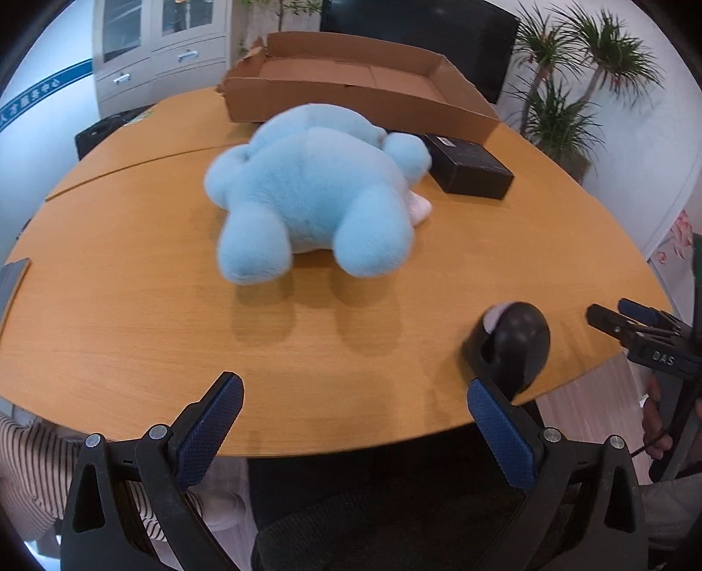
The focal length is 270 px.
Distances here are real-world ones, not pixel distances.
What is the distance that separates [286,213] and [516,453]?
16.1 centimetres

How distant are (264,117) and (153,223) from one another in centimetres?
21.8

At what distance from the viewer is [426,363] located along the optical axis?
16.7cm

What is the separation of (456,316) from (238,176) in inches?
7.26

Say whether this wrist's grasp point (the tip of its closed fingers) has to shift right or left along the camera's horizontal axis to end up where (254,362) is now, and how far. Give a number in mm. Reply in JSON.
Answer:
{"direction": "left", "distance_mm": 59}

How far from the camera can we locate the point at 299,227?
15.9 centimetres

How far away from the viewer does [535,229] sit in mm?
297

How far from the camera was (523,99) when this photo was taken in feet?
3.743

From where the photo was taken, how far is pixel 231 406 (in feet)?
0.317

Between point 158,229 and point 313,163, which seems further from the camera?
point 158,229

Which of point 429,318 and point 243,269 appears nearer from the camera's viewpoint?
point 243,269

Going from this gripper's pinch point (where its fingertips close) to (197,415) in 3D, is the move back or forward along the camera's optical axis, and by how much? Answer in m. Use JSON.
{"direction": "back", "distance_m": 0.055}

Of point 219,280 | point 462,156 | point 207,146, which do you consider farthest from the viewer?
point 207,146

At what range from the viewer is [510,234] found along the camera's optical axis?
10.70 inches

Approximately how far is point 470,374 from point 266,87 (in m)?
0.398

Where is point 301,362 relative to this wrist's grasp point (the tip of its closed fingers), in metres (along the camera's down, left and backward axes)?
(0.005, 0.030, -0.028)

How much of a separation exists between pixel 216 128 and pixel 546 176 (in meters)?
0.738

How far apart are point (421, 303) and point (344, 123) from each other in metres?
0.152

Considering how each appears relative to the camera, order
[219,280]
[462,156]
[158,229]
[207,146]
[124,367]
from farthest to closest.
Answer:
1. [207,146]
2. [462,156]
3. [158,229]
4. [219,280]
5. [124,367]

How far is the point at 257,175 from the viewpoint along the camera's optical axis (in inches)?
5.87

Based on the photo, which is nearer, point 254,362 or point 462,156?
point 254,362

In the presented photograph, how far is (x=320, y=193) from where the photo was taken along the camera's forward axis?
146mm

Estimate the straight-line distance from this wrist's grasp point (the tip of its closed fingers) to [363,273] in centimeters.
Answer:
5.0

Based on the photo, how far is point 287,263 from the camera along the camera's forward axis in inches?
5.93

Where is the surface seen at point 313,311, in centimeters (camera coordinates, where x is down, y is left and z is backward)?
(1.0, 2.6, -18.0)

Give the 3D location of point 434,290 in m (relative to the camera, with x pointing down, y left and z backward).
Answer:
(-0.004, -0.064, -0.203)

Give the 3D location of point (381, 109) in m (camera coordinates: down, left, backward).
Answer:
(-0.262, -0.042, -0.315)
